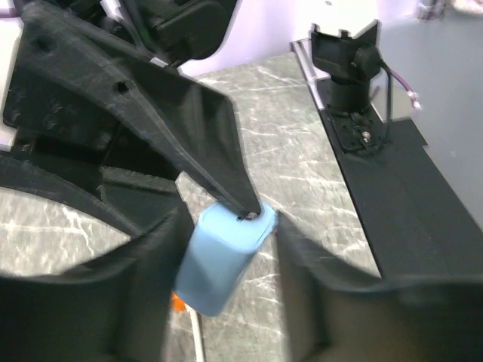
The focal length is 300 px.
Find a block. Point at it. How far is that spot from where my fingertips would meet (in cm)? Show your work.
Where the fingertips would meet: pixel (228, 218), depth ≈ 14.9 cm
Block: pixel (223, 264), depth ≈ 11.8 cm
Forward = object depth - fingertip depth = 11.8 - 14.9 = -3.1 cm
Right of the fingertips ≈ -0.1 cm
Down from the fingertips ≈ 1.5 cm
Straight-line distance = √(forward² + right² + down²) = √((-3.1)² + (-0.1)² + 1.5²) = 3.4 cm
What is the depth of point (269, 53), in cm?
71.1
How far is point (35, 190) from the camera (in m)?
0.153
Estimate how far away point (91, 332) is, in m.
0.060
